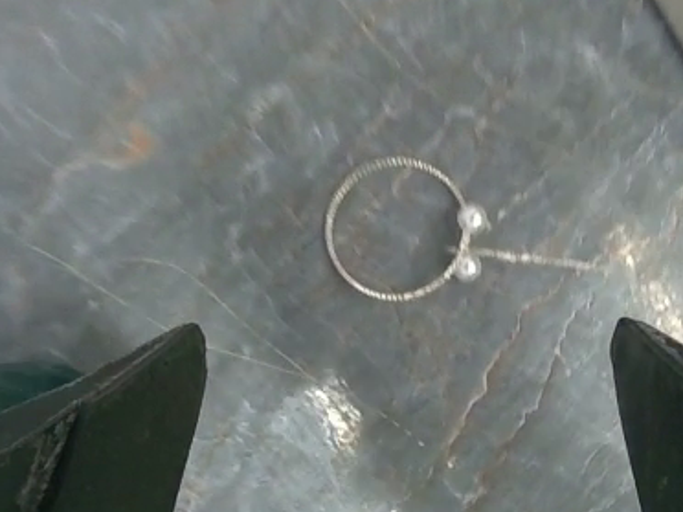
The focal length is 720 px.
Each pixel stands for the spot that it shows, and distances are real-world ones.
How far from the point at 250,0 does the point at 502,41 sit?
106 millimetres

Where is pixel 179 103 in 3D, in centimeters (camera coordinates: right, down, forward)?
(-6.6, -6.3, 30.3)

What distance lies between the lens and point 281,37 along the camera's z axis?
300 millimetres

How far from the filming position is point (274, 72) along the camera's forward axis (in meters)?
0.300

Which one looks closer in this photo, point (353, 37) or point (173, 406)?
point (173, 406)

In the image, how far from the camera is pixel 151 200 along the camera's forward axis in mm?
303

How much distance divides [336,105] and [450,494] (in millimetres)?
166

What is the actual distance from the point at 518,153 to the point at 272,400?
143 millimetres

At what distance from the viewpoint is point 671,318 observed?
0.938 ft

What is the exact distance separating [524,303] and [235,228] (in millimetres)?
122

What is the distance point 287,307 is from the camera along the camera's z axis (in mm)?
298

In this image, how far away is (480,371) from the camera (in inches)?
11.48

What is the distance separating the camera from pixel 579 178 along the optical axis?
11.41 inches

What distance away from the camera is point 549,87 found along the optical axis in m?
0.292

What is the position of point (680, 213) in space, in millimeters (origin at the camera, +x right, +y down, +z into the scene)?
(141, -18, 286)

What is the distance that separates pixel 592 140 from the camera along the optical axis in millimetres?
290

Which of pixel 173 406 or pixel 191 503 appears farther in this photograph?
pixel 191 503

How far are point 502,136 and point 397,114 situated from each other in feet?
0.145

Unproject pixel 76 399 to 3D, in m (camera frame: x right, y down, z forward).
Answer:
(-0.037, 0.020, 0.105)

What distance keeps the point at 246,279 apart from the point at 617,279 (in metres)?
0.152
